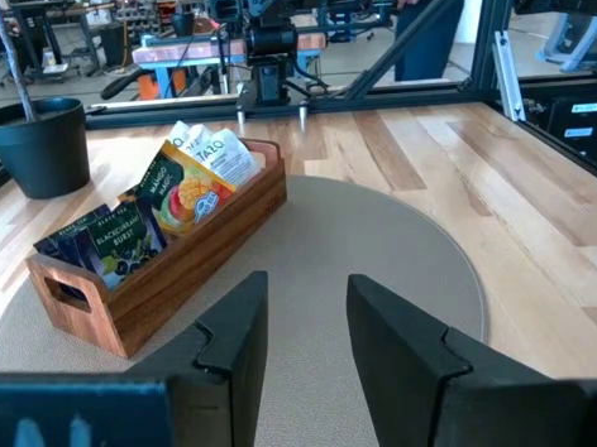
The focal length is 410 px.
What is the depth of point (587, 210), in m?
0.40
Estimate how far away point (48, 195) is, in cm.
50.9
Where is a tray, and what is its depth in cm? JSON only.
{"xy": [116, 320], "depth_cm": 26.6}
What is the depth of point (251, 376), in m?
0.07
